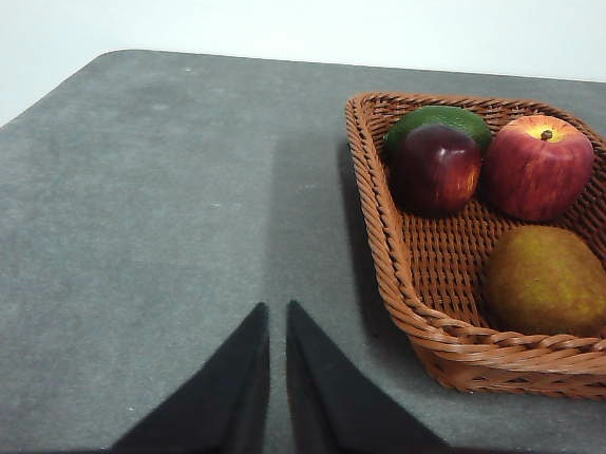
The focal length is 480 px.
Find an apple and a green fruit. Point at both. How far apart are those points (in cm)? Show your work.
Apple: pixel (538, 161), depth ≈ 32.1 cm
Green fruit: pixel (546, 287), depth ≈ 23.7 cm
Offset in the image plane ≈ 8.1 cm
Depth offset = 32.1 - 23.7 = 8.4 cm
Straight-line distance = sqrt(offset in the image plane^2 + depth offset^2) = sqrt(8.1^2 + 8.4^2) = 11.7 cm
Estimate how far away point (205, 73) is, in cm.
63.9
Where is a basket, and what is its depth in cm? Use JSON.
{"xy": [429, 261], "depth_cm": 31.3}
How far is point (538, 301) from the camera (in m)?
0.237
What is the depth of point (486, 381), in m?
0.225
